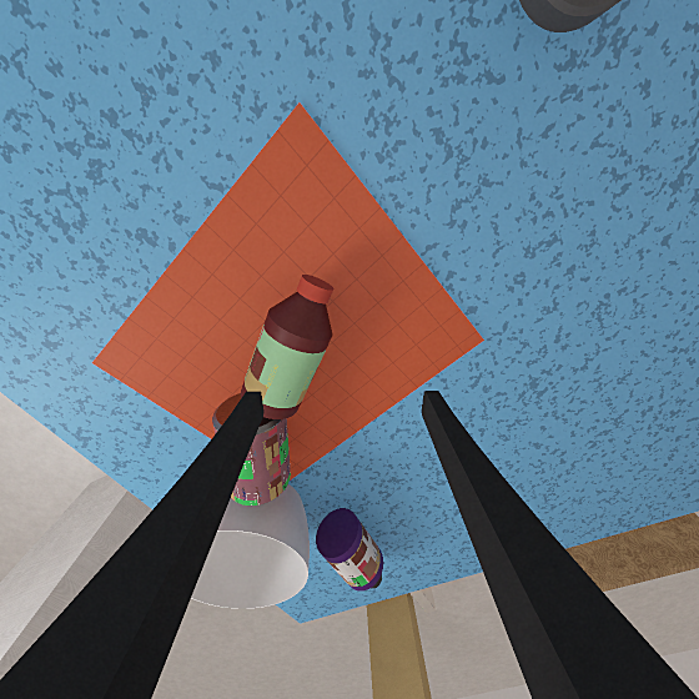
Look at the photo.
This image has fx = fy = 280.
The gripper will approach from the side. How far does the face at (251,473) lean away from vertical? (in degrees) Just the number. 82
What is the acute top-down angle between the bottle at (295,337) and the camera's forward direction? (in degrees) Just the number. 28
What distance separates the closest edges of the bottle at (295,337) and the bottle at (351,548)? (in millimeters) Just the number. 220
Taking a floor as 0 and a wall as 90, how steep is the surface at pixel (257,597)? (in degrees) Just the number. 88
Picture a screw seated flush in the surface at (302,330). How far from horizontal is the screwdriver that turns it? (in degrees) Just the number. 56
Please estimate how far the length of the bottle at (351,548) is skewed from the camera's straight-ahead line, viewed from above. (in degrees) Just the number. 21
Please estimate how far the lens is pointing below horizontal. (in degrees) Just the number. 63
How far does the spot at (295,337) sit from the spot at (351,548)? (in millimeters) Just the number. 318
